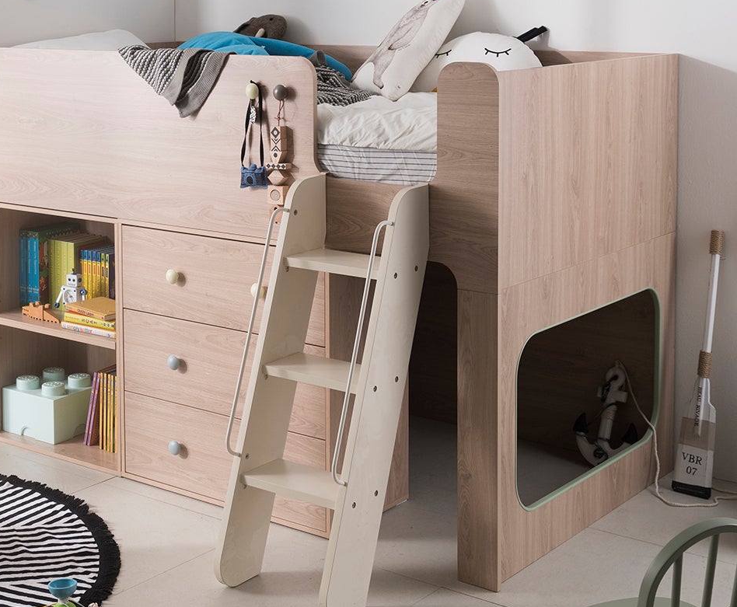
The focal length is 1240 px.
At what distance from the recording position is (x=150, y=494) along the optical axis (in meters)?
3.16

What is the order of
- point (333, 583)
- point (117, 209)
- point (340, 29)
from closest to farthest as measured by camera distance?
point (333, 583), point (117, 209), point (340, 29)

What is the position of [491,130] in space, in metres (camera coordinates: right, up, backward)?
(0.25, 0.35, -2.51)

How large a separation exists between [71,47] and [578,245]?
1570 millimetres

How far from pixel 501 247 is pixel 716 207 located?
0.99 m

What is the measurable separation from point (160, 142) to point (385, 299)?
868mm

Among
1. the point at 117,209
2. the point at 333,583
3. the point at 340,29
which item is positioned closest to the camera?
the point at 333,583

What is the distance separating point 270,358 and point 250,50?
106cm

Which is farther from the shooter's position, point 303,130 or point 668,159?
point 668,159

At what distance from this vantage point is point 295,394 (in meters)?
2.85

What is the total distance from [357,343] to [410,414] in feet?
4.94

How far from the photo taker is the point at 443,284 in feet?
12.5

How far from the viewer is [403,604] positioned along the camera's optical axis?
2590mm

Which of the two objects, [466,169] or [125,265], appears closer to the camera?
[466,169]

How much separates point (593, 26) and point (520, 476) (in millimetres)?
1221

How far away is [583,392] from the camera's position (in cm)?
357

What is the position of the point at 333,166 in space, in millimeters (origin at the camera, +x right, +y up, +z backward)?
(-78, 308, -2792)

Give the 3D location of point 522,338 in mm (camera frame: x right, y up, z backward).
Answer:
(327, -74, -2691)

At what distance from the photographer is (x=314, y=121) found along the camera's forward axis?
9.08 ft

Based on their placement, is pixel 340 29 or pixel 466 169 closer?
pixel 466 169

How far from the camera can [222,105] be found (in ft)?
9.48

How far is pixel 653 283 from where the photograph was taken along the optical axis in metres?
3.25

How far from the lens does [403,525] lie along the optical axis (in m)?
3.02
